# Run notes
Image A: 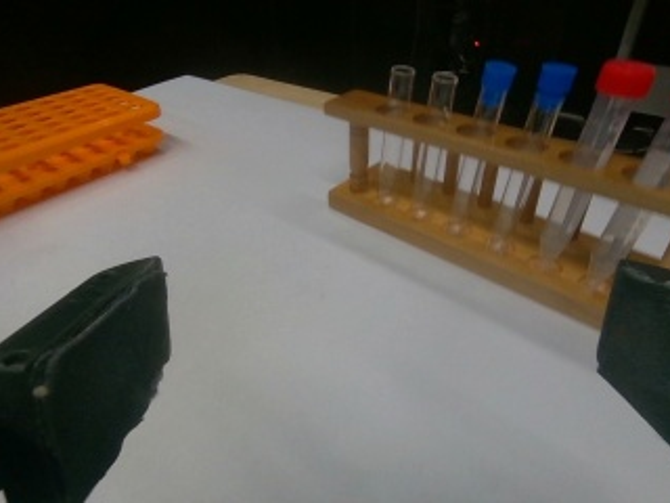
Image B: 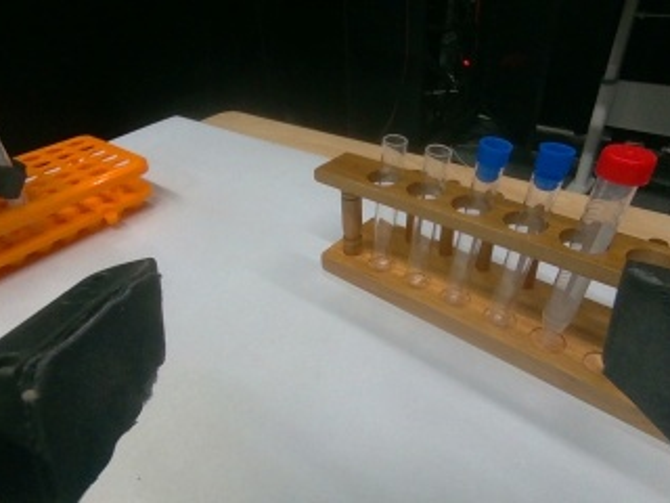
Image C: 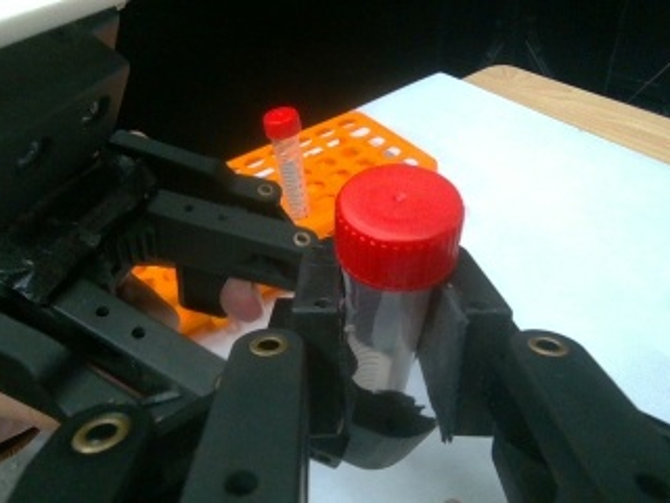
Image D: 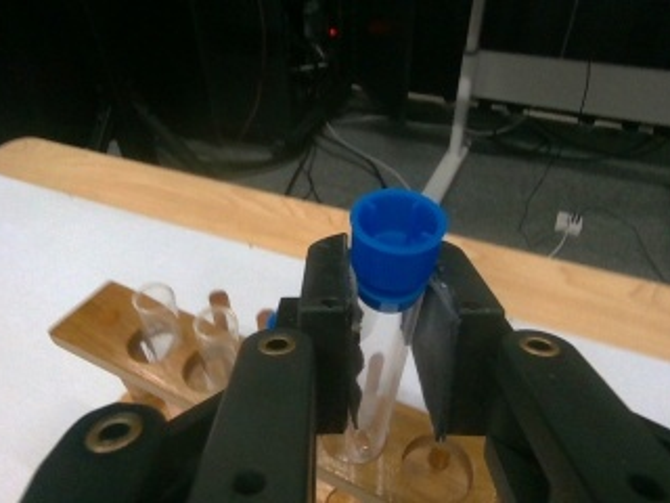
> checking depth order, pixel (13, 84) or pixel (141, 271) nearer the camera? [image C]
pixel (13, 84)
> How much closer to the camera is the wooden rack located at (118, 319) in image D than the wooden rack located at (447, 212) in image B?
5.4 cm
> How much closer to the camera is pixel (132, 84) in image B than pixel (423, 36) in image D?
65.3 cm
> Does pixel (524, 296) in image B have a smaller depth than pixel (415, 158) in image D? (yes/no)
yes
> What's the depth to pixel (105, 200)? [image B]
about 42.1 cm
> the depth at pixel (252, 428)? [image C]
about 5.1 cm
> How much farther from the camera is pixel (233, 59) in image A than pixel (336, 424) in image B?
133.3 cm
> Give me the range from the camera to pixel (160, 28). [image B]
about 125.5 cm
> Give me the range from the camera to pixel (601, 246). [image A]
about 24.6 cm
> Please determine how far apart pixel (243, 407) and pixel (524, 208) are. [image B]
about 18.8 cm
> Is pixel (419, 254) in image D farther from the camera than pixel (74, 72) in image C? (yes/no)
no
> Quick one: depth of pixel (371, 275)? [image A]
about 29.6 cm
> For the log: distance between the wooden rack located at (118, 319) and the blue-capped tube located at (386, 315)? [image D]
about 15.2 cm
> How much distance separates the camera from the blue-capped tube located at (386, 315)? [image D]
about 8.7 cm
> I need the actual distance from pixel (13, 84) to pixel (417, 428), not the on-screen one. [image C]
about 12.2 cm
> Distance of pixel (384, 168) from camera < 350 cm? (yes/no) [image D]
yes
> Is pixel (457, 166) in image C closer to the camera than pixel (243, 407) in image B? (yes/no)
no
